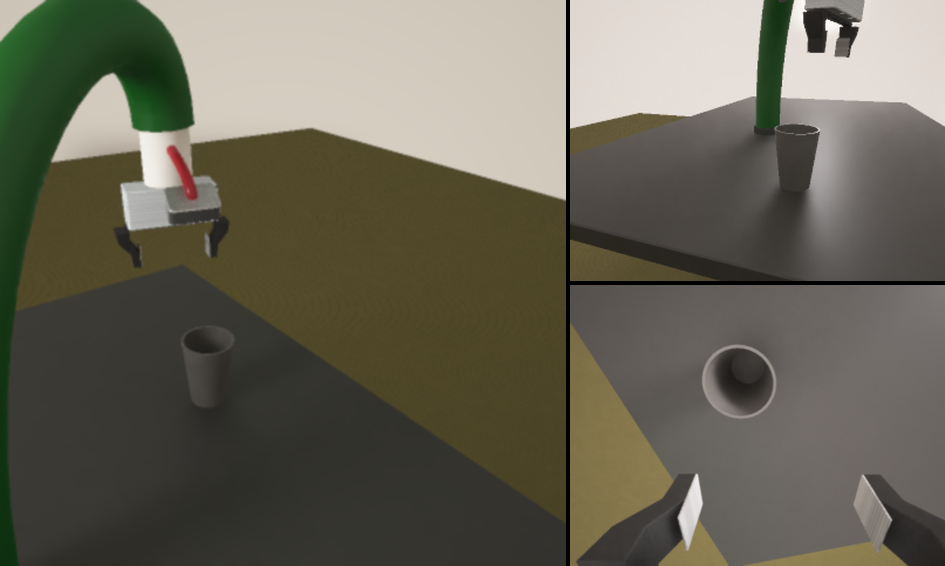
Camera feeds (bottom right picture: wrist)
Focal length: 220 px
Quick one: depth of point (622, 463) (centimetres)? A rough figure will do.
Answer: Around 149 centimetres
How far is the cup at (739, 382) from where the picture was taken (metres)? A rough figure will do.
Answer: Around 0.32 metres
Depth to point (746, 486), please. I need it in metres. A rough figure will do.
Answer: Around 0.41 metres
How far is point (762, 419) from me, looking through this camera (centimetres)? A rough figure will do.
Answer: Around 35 centimetres
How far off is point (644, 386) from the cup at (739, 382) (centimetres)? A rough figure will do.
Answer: Around 15 centimetres
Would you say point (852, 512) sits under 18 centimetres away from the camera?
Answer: No
